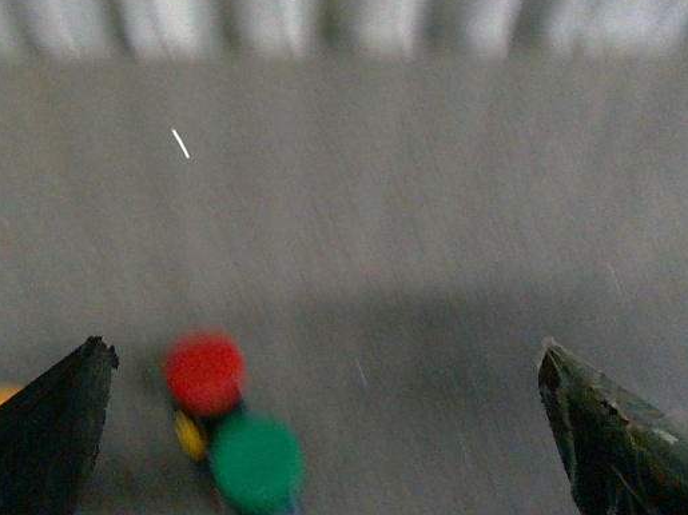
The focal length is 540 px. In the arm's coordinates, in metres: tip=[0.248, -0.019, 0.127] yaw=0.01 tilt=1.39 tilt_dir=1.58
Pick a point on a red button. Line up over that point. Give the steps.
Red button: pixel (202, 372)
Where the gripper would land: below the image
Gap right in the image ≈ -0.042 m
Gap up in the image ≈ 0.089 m
Image right, in the arm's axes = (cos(yaw), sin(yaw)) = (cos(0.01), sin(0.01)) = (1.000, 0.010)
Image up, in the arm's axes = (-sin(yaw), cos(yaw)) = (-0.010, 1.000)
Move = gap right · image right + gap up · image up = -0.042 · (1.000, 0.010) + 0.089 · (-0.010, 1.000) = (-0.043, 0.089) m
New position = tip + move = (0.248, -0.019) + (-0.043, 0.089) = (0.205, 0.070) m
Distance to move = √((-0.043)² + 0.089²) = 0.099 m
Lined up to begin with (within 0.02 m)? 0.099 ≥ 0.02, so no
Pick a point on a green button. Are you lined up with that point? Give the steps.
Green button: pixel (254, 463)
Where the gripper would land: below the image
Gap right in the image ≈ -0.016 m
Gap up in the image ≈ 0.042 m
Image right, in the arm's axes = (cos(yaw), sin(yaw)) = (cos(0.01), sin(0.01)) = (1.000, 0.010)
Image up, in the arm's axes = (-sin(yaw), cos(yaw)) = (-0.010, 1.000)
Move = gap right · image right + gap up · image up = -0.016 · (1.000, 0.010) + 0.042 · (-0.010, 1.000) = (-0.016, 0.042) m
New position = tip + move = (0.248, -0.019) + (-0.016, 0.042) = (0.232, 0.023) m
Distance to move = √((-0.016)² + 0.042²) = 0.045 m
Lined up (within 0.02 m)? 0.045 ≥ 0.02, so no
